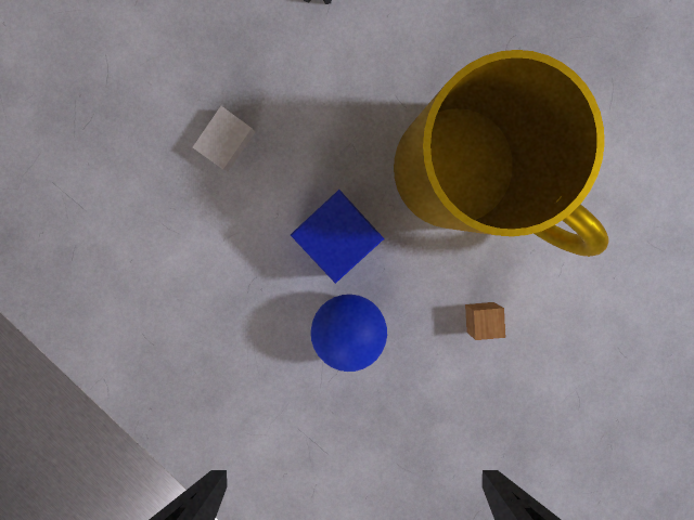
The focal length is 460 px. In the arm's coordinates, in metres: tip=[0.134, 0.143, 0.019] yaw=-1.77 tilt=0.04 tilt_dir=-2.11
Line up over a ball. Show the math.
Ball: at (348, 333)
Spot straight below the gripper: (344, 348)
Gap right in the image: about 0.002 m
Gap up in the image: about 0.007 m
Image right, in the arm's axes = (cos(yaw), sin(yaw)) = (cos(-1.77), sin(-1.77)) = (-0.198, -0.980)
Image up, in the arm's axes = (-sin(yaw), cos(yaw)) = (0.980, -0.198)
Move = gap right * image right + gap up * image up = 0.002 * (-0.198, -0.980) + 0.007 * (0.980, -0.198) = (0.006, -0.003) m
New position = tip + move = (0.134, 0.143) + (0.006, -0.003) = (0.140, 0.140) m
Distance to move = sqrt(0.006^2 + (-0.003)^2) = 0.007 m
Lined up to begin with (within 0.02 m)? 0.007 < 0.02, so yes
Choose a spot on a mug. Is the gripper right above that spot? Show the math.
Mug: at (508, 153)
Spot straight below the gripper: (344, 348)
Gap right in the image: about 0.096 m
Gap up in the image: about 0.103 m
Image right, in the arm's axes = (cos(yaw), sin(yaw)) = (cos(-1.77), sin(-1.77)) = (-0.198, -0.980)
Image up, in the arm's axes = (-sin(yaw), cos(yaw)) = (0.980, -0.198)
Move = gap right * image right + gap up * image up = 0.096 * (-0.198, -0.980) + 0.103 * (0.980, -0.198) = (0.082, -0.114) m
New position = tip + move = (0.134, 0.143) + (0.082, -0.114) = (0.216, 0.029) m
Distance to move = sqrt(0.082^2 + (-0.114)^2) = 0.140 m
Lined up (within 0.02 m)? 0.140 >= 0.02, so no
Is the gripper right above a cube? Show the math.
Cube: at (485, 321)
Spot straight below the gripper: (344, 348)
Gap right in the image: about 0.081 m
Gap up in the image: about 0.007 m
Image right, in the arm's axes = (cos(yaw), sin(yaw)) = (cos(-1.77), sin(-1.77)) = (-0.198, -0.980)
Image up, in the arm's axes = (-sin(yaw), cos(yaw)) = (0.980, -0.198)
Move = gap right * image right + gap up * image up = 0.081 * (-0.198, -0.980) + 0.007 * (0.980, -0.198) = (-0.009, -0.081) m
New position = tip + move = (0.134, 0.143) + (-0.009, -0.081) = (0.125, 0.062) m
Distance to move = sqrt((-0.009)^2 + (-0.081)^2) = 0.081 m
Lined up (within 0.02 m)? 0.081 >= 0.02, so no
